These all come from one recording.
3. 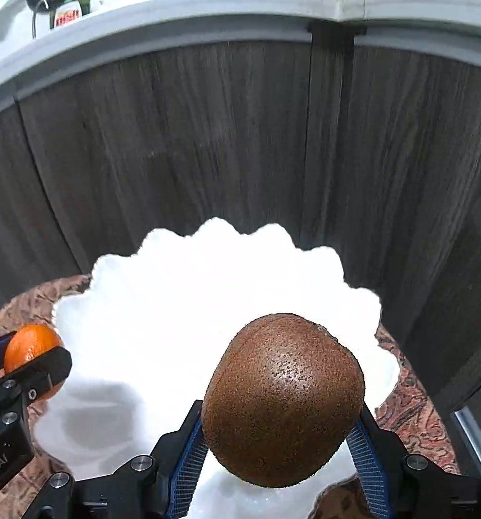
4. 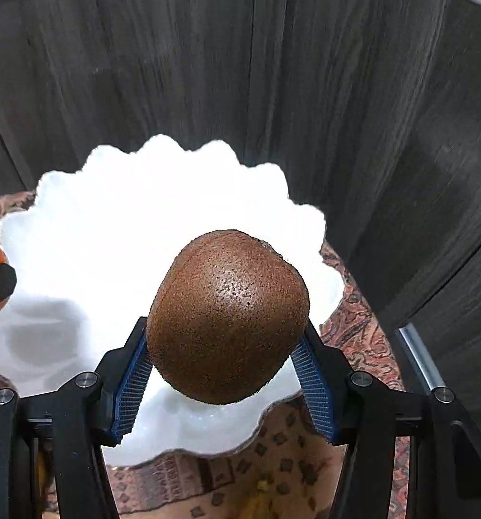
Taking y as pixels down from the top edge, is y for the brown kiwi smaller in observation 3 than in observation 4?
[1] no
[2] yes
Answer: 1
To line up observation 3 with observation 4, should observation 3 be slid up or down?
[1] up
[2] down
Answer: 1
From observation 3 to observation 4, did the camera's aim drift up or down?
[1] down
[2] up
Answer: 1
